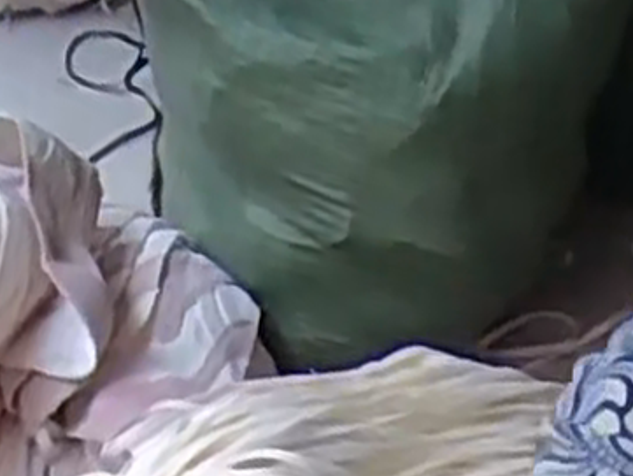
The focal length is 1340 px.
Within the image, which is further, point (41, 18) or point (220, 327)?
point (41, 18)

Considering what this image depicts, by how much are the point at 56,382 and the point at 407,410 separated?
0.834 feet

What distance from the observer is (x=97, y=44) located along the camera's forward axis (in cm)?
156.3

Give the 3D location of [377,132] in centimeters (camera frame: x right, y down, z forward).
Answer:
(4.4, -7.6, 95.5)

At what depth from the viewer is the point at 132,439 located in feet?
2.578

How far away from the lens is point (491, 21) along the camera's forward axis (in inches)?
38.57

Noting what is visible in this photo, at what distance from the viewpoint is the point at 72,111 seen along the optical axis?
60.36 inches

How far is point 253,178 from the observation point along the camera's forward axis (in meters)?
0.981

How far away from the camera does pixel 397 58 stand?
0.945 metres

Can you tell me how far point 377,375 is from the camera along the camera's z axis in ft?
2.674

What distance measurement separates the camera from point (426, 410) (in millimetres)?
771

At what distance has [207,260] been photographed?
103.7 cm

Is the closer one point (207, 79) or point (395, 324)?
point (207, 79)

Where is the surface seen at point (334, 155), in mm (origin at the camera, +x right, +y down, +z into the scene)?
(13, -60, 967)

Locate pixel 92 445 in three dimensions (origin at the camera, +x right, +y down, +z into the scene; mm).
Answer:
(-149, 137, 903)

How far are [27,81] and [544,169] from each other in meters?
0.716

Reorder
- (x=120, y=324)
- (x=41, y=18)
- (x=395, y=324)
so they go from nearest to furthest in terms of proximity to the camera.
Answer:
(x=120, y=324) → (x=395, y=324) → (x=41, y=18)

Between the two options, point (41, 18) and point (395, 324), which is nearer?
point (395, 324)

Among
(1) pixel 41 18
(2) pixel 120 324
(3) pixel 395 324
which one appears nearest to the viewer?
(2) pixel 120 324

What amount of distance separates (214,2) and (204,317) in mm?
237

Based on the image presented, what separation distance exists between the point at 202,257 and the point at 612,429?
28.22 inches

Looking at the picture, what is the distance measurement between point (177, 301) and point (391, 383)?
21.6cm
